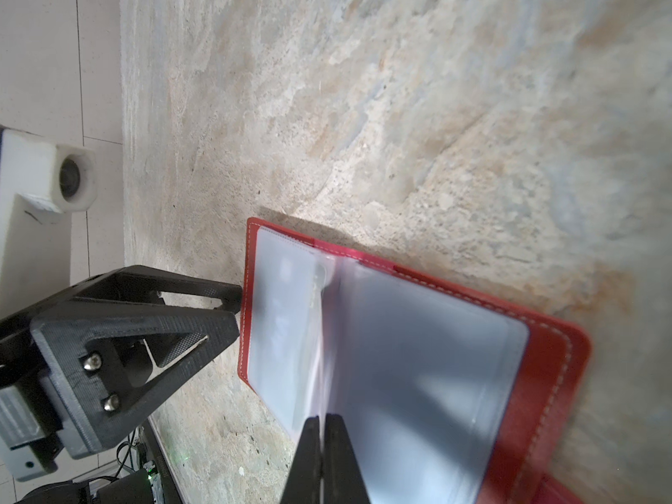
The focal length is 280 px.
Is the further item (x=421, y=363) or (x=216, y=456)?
(x=216, y=456)

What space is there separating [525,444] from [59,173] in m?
0.208

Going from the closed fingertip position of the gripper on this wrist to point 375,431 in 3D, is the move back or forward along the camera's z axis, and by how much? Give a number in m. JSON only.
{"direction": "forward", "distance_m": 0.022}

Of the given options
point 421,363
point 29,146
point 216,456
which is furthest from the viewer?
point 216,456

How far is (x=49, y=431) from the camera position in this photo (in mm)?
120

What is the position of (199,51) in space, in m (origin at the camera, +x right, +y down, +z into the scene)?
(-0.109, -0.147, 0.230)

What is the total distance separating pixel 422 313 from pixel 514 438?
4.1 cm

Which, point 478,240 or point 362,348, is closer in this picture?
point 478,240

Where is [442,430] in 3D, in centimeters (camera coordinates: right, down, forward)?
(3.6, 5.7, 9.4)

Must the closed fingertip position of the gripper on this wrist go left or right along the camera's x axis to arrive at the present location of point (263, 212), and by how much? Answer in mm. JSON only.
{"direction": "left", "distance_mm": 40}

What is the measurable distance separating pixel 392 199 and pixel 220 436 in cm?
23.5

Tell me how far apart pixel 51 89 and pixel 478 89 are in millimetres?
607

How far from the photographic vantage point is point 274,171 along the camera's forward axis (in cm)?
16.6

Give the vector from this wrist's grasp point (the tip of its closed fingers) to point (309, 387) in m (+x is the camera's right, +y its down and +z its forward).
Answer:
(-0.009, 0.008, 0.050)

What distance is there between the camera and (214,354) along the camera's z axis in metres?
0.152

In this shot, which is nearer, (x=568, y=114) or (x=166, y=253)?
(x=568, y=114)

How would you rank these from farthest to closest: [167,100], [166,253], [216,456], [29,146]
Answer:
[166,253] → [167,100] → [216,456] → [29,146]

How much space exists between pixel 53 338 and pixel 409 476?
0.152m

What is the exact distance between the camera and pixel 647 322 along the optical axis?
6.7 centimetres

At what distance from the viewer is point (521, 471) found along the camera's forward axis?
0.080 meters

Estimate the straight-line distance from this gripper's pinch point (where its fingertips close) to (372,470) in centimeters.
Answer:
4.3

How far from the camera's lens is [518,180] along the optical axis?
0.085 metres

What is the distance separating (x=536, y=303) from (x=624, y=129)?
1.68 inches

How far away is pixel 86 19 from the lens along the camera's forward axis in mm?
437

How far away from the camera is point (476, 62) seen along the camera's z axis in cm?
9.3

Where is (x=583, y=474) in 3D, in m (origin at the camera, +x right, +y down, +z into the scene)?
(0.065, 0.055, 0.074)

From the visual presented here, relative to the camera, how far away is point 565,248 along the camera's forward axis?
0.254 ft
